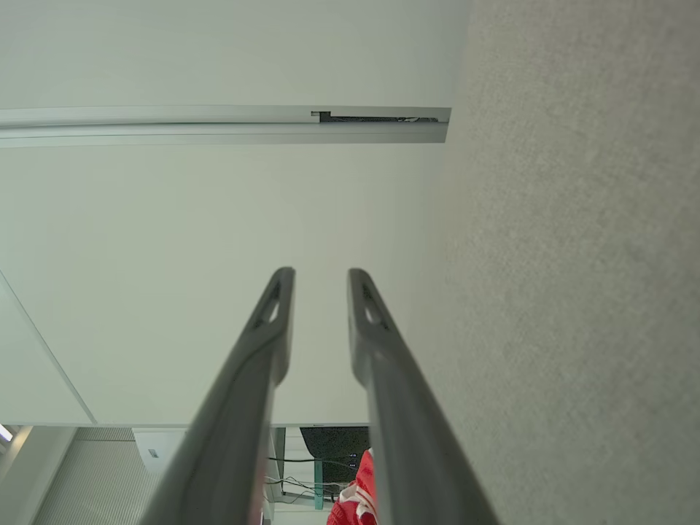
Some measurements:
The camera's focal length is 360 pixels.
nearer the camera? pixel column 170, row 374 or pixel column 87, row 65 pixel column 87, row 65
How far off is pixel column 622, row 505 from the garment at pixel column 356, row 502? approx. 55.7 cm
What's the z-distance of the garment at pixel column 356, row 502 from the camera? approx. 60.6 cm
